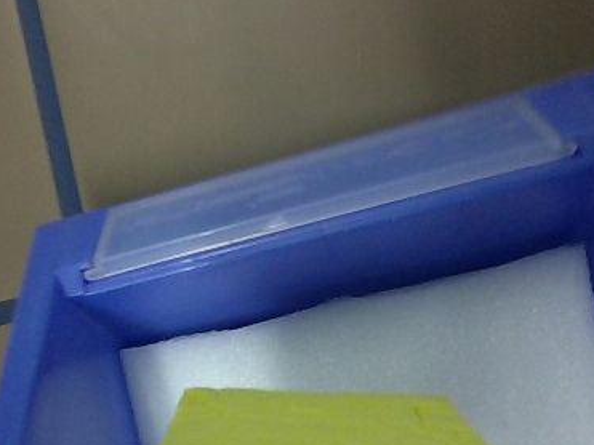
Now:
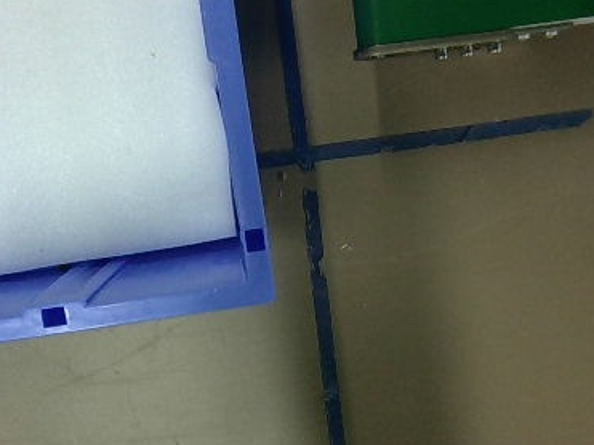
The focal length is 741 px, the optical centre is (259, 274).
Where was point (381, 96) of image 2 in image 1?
out of view
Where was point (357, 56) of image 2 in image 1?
out of view
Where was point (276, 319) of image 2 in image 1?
out of view
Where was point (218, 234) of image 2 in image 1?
out of view
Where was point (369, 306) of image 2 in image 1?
out of view
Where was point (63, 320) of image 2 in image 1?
out of view
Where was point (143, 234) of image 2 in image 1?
out of view
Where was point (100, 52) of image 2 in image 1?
out of view
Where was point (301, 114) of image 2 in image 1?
out of view
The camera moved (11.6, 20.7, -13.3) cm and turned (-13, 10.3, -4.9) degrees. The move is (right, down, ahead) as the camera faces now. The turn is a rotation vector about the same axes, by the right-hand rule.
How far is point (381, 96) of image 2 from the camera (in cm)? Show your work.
Match in image 1: out of view, so can't triangulate
Depth ≈ 45.5 cm
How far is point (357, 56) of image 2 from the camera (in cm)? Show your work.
Match in image 1: out of view, so can't triangulate
Depth ≈ 39.4 cm
